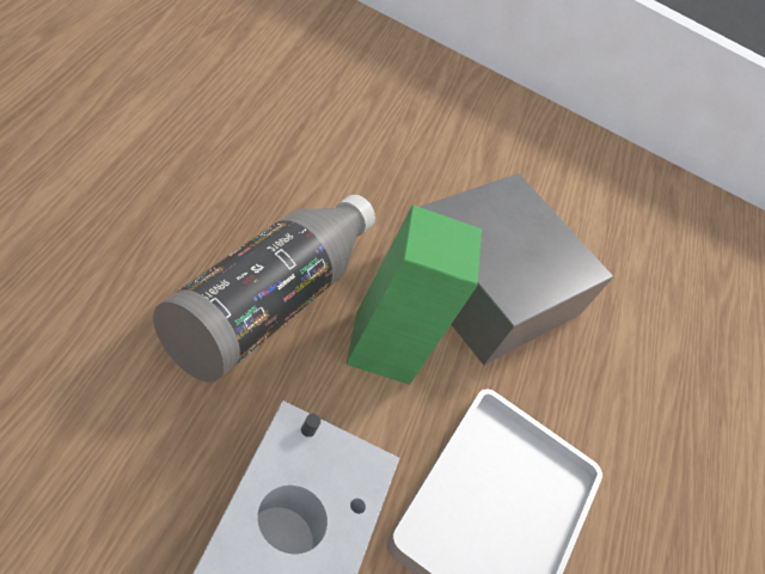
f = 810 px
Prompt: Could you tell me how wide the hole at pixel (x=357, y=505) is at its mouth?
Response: ~1.0 centimetres

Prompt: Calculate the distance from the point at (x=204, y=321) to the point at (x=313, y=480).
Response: ~11.7 centimetres

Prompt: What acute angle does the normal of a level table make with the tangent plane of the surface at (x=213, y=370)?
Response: ~0 deg

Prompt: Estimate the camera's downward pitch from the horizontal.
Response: ~47 deg

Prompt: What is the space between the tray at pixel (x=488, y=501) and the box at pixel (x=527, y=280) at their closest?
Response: ~3.1 centimetres

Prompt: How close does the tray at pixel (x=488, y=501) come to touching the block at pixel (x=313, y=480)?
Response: ~1.9 centimetres

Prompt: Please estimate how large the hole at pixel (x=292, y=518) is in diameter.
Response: ~3.9 centimetres

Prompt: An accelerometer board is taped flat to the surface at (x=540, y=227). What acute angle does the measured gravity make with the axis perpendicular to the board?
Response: ~0 deg

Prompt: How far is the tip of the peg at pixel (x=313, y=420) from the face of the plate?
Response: ~1.2 centimetres

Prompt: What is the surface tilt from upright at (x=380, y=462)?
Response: ~90 deg

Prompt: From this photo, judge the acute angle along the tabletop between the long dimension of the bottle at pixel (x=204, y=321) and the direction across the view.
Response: ~54 deg

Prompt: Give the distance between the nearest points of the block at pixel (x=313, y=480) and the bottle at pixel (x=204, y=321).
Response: ~4.4 centimetres

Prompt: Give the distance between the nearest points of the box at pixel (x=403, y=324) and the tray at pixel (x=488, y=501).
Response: ~4.5 centimetres

